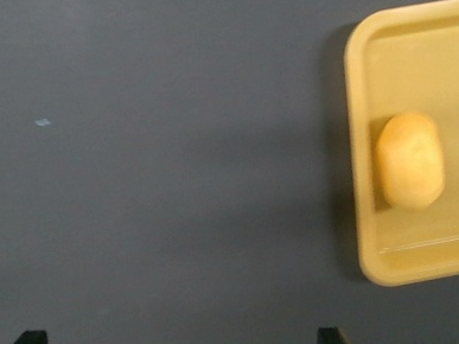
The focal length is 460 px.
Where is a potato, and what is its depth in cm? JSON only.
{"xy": [408, 147], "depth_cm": 40.0}
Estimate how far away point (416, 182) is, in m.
0.402
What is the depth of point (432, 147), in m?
0.401
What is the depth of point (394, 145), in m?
0.406
